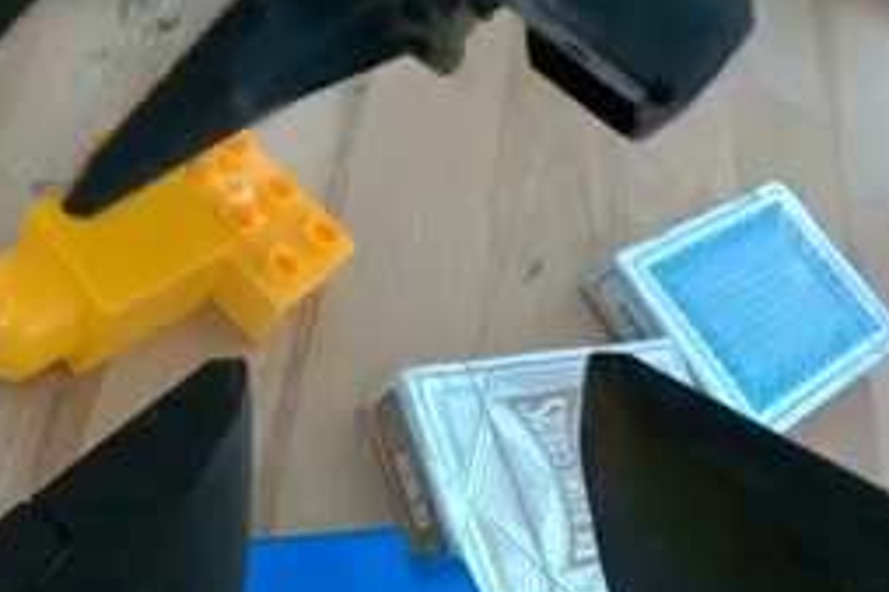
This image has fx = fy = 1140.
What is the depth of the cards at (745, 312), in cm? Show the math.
True size ≈ 6.4 cm
Edge pixels: (675, 228), (820, 403)
Size in pixels = √((820 - 675)² + (403 - 228)²) = 227 px
Distance = focal length × true size / size in pixels = 1140 × 6.4 / 227 = 32.1 cm
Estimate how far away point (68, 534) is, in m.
0.07
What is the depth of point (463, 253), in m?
0.33
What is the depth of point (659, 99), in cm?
17.3
